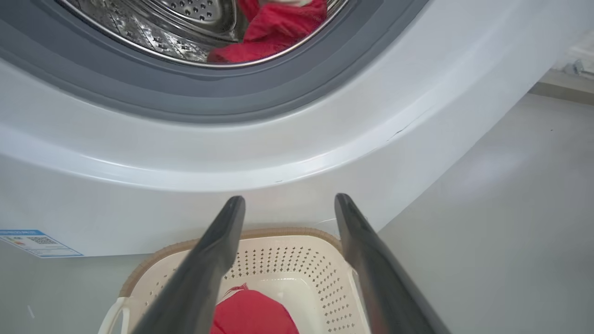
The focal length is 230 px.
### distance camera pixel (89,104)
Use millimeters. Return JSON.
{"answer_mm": 170}

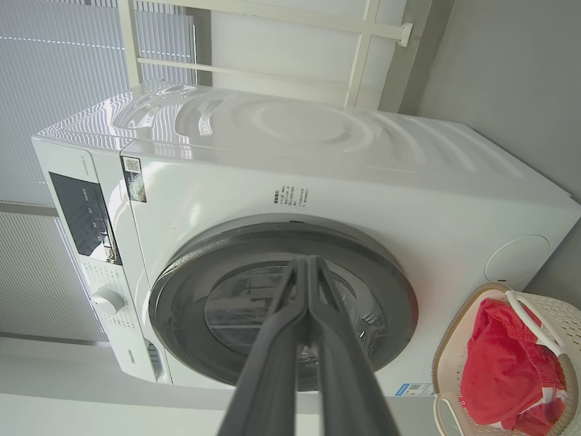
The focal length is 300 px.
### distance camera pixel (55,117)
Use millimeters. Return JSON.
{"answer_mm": 1275}

